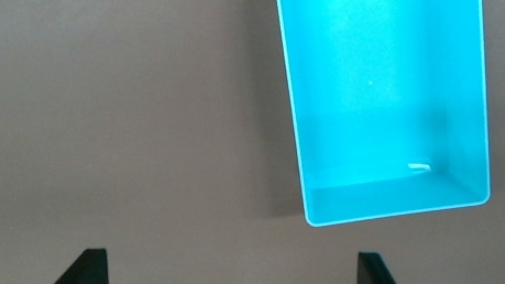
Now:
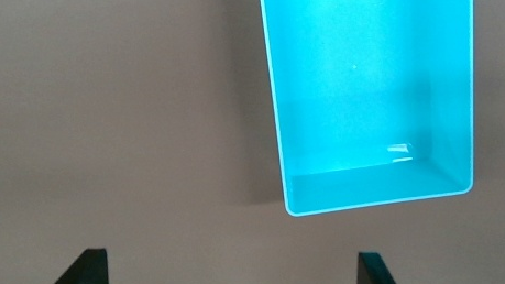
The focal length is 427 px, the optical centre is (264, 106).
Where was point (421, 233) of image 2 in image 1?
[441, 247]
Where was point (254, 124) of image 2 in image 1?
[275, 139]
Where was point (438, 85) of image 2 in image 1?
[452, 99]
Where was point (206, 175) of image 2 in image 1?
[229, 188]
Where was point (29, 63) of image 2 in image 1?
[64, 82]
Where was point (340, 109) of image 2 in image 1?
[357, 123]
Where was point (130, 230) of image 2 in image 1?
[156, 242]
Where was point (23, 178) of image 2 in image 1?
[56, 191]
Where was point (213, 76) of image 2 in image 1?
[236, 93]
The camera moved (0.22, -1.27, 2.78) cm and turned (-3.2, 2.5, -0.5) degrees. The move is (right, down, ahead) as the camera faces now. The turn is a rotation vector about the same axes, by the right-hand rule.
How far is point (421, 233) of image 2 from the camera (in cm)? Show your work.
In image 1: (441, 247)
Lens distortion: small
Without the rotation = (441, 247) rotated by (3.2, -2.5, 0.5) degrees = (416, 220)
Parallax in y = 220 − 233 = -13 px
Pixels from centre = 220 − 106 = 114 px
Depth = (focal length × move down − pixels from centre × move ahead) ÷ parallax = (427 × (-1.27) − 114 × 2.78) ÷ (-13) = (-542.29 − 316.92) ÷ (-13) = -859.21 ÷ (-13) = 66.1 cm
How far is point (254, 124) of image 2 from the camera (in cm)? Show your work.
In image 1: (275, 139)
Lens distortion: small
Without the rotation = (275, 139) rotated by (3.2, -2.5, 0.5) degrees = (256, 115)
Parallax in y = 115 − 124 = -9 px, too small to triangulate
Depth ≈ 61.2 cm
